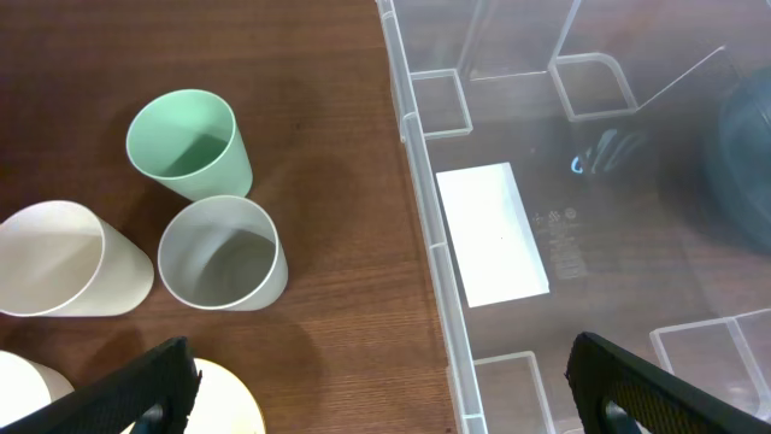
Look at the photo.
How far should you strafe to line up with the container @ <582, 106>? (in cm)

right 20.0

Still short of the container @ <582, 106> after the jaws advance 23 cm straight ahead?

Yes

